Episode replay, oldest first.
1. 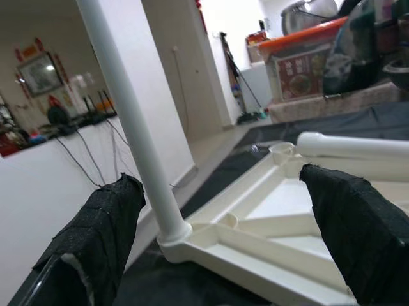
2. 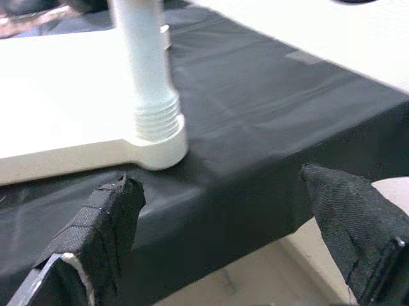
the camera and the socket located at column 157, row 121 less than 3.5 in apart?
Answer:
no
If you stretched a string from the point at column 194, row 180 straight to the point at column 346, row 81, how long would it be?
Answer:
They're about 10.1 in apart.
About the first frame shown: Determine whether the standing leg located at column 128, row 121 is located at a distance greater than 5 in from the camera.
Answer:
yes
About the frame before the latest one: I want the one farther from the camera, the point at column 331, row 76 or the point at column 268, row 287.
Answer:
Looks like the point at column 331, row 76.
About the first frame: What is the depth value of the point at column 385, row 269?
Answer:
Estimated at 2.5 in.
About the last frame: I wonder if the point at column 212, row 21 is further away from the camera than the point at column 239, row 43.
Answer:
yes
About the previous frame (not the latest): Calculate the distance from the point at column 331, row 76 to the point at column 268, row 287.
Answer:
Approximately 39.2 in.
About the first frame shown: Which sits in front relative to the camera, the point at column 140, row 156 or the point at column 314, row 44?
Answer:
Pretty sure it's the point at column 140, row 156.
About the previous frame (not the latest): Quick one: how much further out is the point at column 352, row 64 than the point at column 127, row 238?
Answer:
Roughly 35.9 in.
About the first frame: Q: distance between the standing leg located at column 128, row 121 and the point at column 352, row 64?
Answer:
I get 39.8 in.
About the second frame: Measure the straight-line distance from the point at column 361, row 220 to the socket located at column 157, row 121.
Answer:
6.8 in or so.
